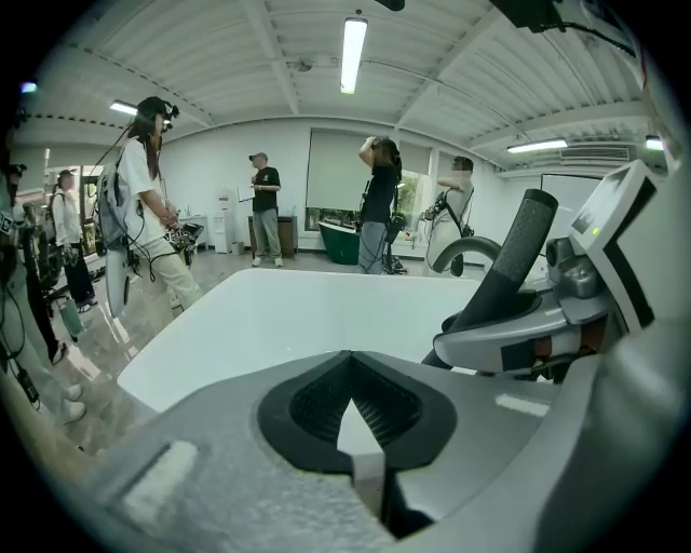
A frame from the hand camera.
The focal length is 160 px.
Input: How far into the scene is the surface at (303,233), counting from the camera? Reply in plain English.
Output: The surface at (303,233) sits about 308 centimeters away.
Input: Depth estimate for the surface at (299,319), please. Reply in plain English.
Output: Somewhere near 73 centimeters.
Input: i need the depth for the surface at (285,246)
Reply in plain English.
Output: Maybe 261 centimeters.
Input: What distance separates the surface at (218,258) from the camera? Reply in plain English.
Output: Looks like 240 centimeters.
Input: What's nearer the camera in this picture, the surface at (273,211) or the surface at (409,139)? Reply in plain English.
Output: The surface at (273,211) is in front.
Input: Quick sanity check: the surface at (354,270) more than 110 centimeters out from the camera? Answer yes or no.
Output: Yes.
